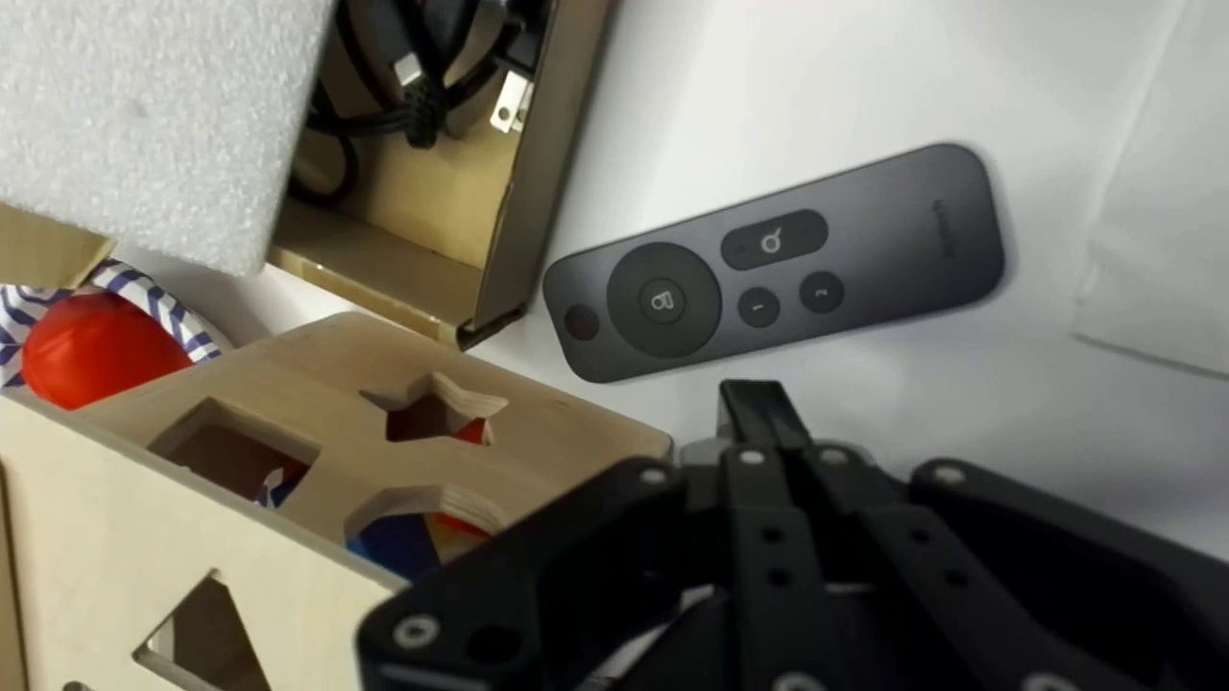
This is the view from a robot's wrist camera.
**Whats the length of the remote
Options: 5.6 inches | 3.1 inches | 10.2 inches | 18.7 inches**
5.6 inches

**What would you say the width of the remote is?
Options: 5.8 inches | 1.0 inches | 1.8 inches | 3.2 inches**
1.8 inches

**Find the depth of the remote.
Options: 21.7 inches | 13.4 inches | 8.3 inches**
8.3 inches

